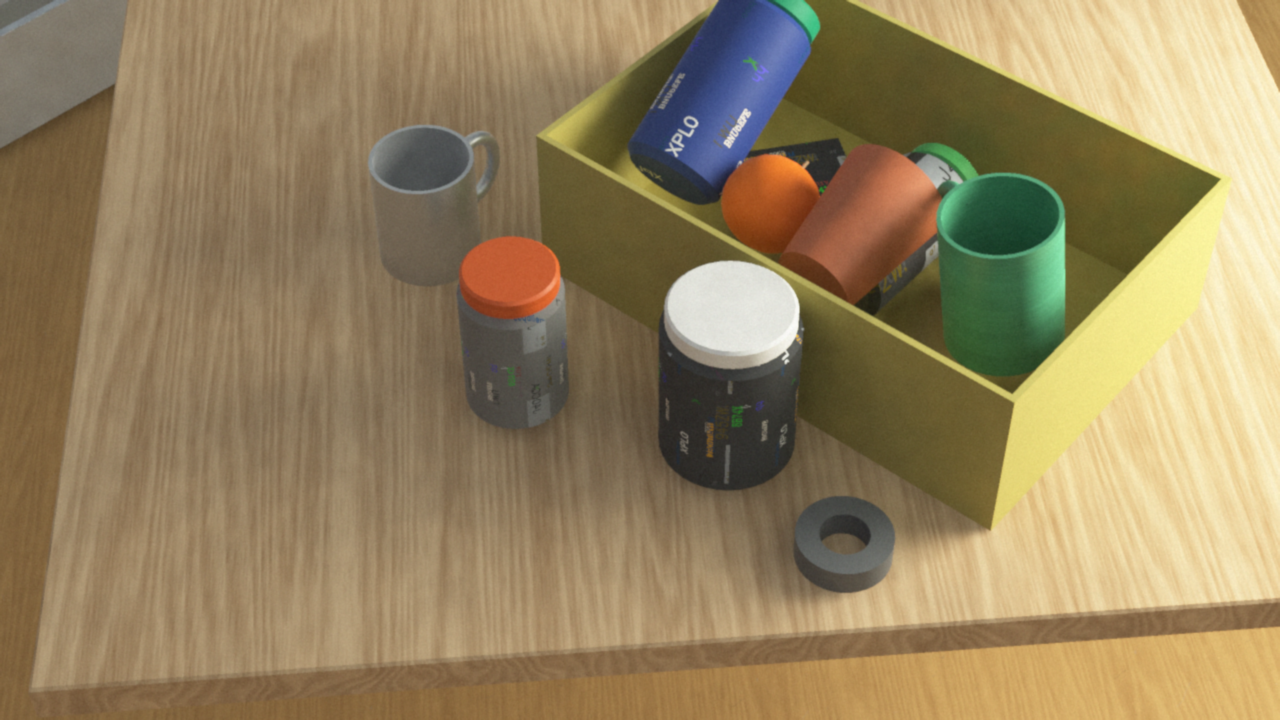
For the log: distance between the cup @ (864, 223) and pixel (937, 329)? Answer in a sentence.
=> The segment joining the cup @ (864, 223) and pixel (937, 329) has a length of 0.14 m.
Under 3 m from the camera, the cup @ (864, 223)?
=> yes
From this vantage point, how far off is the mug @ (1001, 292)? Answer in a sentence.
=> Along the camera's viewing axis, the mug @ (1001, 292) is 1.28 m out.
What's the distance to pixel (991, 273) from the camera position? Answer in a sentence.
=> Relative to the camera, pixel (991, 273) sits at a depth of 1.27 m.
